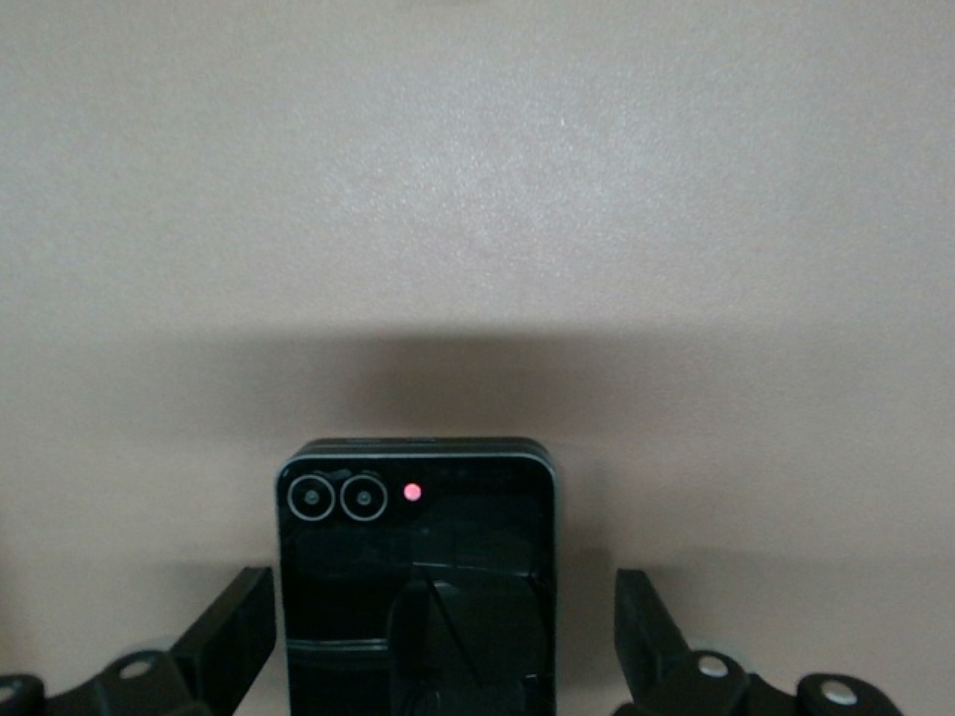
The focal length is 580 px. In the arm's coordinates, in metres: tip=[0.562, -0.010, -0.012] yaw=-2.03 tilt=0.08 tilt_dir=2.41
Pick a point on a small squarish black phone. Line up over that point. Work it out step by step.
Small squarish black phone: pixel (418, 575)
Going straight down, the gripper lands at: (445, 583)
Error right in the image ~ -0.004 m
Error up in the image ~ 0.016 m
Image right, in the arm's axes = (cos(yaw), sin(yaw)) = (cos(-2.03), sin(-2.03)) = (-0.443, -0.896)
Image up, in the arm's axes = (-sin(yaw), cos(yaw)) = (0.896, -0.443)
Move = error right * image right + error up * image up = -0.004 * (-0.443, -0.896) + 0.016 * (0.896, -0.443) = (0.016, -0.004) m
New position = tip + move = (0.562, -0.010) + (0.016, -0.004) = (0.578, -0.014) m
Length of the move = sqrt(0.016**2 + (-0.004)**2) = 0.016 m
Lined up to begin with (within 0.02 m)? 0.016 < 0.02, so yes
